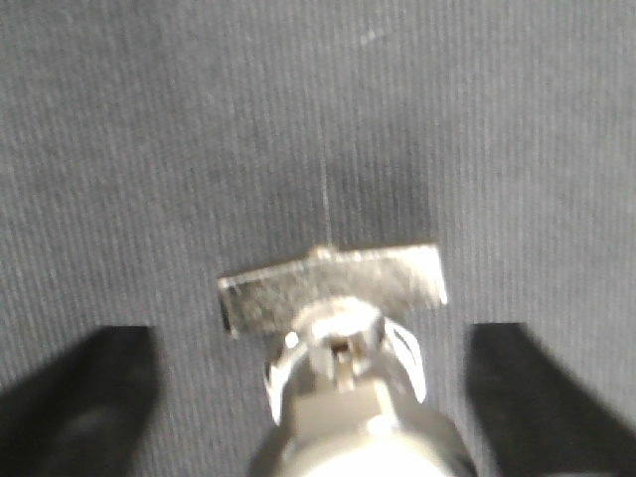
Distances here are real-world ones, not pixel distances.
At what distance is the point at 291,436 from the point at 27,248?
84 mm

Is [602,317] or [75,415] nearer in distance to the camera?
[75,415]

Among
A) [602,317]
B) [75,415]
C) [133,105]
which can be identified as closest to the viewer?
[75,415]

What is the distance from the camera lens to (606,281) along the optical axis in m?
0.14

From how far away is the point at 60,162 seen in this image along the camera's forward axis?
0.12 meters

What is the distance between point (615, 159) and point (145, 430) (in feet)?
0.43

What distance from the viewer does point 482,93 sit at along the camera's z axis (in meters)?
0.12

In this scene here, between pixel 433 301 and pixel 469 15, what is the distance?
2.74 inches

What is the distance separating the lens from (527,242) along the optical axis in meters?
0.13

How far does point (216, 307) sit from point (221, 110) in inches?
2.12

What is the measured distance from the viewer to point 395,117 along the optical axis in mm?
120

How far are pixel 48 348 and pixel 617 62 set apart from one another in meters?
0.17

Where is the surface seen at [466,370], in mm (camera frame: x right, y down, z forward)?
(34, 32, 104)

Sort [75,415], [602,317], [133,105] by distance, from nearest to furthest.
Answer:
[75,415] < [133,105] < [602,317]

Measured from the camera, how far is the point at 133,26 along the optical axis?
0.11 meters

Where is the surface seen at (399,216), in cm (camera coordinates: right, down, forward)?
(2.4, 0.0, 12.6)

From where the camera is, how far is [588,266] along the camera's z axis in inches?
5.25

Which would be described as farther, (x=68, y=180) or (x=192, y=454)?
(x=192, y=454)

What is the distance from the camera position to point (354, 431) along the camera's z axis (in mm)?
83

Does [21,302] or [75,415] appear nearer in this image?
[75,415]

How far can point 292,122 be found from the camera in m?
0.12

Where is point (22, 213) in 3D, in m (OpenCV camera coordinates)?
(-0.071, -0.001, 0.123)

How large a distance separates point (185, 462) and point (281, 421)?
6.3 centimetres
